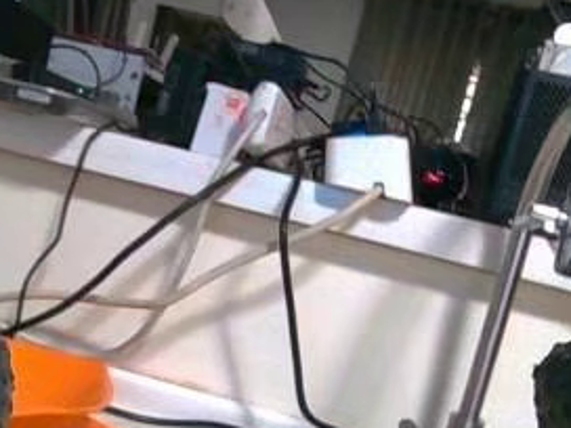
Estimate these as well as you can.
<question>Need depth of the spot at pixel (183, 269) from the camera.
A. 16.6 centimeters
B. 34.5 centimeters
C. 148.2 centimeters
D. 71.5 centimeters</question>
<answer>D</answer>
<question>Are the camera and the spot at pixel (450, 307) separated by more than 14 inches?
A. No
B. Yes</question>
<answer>B</answer>
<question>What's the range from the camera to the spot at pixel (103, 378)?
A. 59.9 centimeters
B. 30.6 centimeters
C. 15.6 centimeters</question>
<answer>A</answer>
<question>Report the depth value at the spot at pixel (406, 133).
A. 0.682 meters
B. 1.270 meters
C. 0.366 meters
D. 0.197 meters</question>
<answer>A</answer>
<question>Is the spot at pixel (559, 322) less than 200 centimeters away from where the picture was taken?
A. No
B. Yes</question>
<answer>B</answer>
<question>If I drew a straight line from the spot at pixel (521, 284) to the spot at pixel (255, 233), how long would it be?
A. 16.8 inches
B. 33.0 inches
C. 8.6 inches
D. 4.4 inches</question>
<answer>C</answer>
